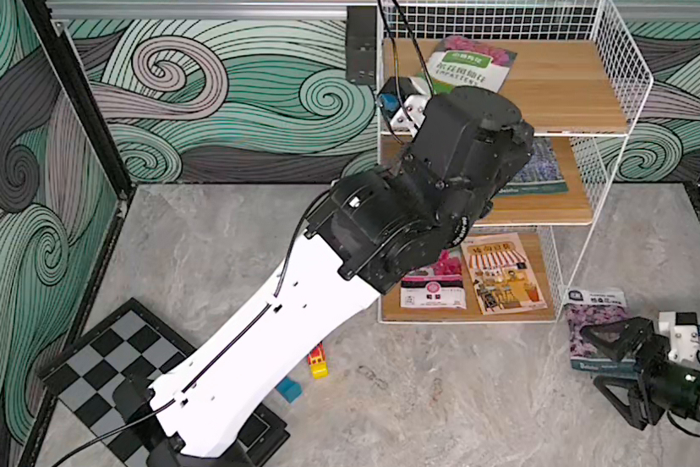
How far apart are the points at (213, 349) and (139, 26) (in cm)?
76.9
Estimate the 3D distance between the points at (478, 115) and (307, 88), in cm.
73.7
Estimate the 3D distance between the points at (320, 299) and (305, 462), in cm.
52.8
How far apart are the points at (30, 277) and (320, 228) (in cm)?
72.9
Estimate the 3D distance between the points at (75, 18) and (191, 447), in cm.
84.7
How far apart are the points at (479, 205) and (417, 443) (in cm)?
51.5
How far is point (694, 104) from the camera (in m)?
1.142
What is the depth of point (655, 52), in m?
1.060
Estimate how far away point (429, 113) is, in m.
0.449
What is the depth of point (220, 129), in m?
1.171
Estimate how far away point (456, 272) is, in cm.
108.1
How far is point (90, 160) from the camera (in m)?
1.166
